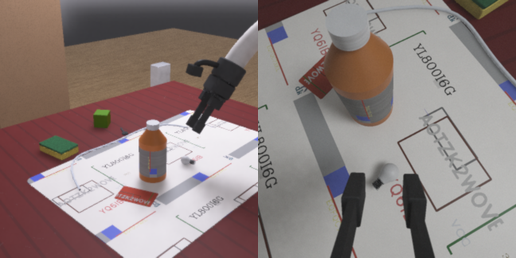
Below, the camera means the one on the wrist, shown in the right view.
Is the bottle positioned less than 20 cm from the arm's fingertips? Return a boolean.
true
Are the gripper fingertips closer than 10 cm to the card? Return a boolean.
false
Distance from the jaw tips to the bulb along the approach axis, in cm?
6.9
